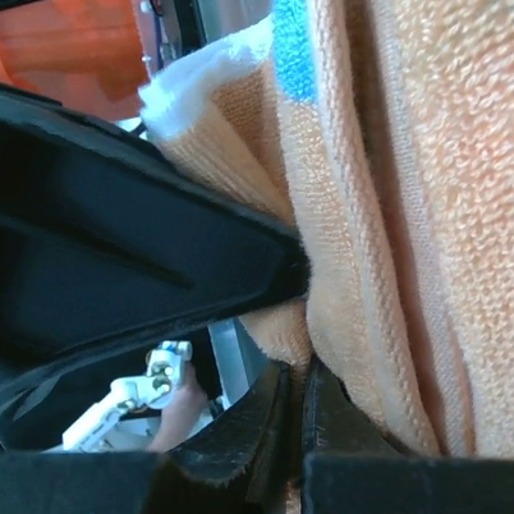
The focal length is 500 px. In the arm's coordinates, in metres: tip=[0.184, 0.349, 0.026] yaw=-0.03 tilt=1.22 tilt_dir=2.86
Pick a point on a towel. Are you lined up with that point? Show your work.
Towel: at (492, 174)
Spot straight below the gripper: (301, 365)
Offset right in the image ≈ 0.049 m
Offset up in the image ≈ 0.075 m
Image right, in the arm's axes = (cos(yaw), sin(yaw)) = (cos(-0.03), sin(-0.03)) = (1.000, -0.030)
Image up, in the arm's axes = (-sin(yaw), cos(yaw)) = (0.030, 1.000)
Move = offset right × image right + offset up × image up = 0.049 × (1.000, -0.030) + 0.075 × (0.030, 1.000) = (0.051, 0.074) m
Goal = tip + move = (0.184, 0.349) + (0.051, 0.074) = (0.235, 0.423) m
Length of the move = √(0.051² + 0.074²) = 0.090 m
Lined up (within 0.02 m)? 0.090 ≥ 0.02, so no
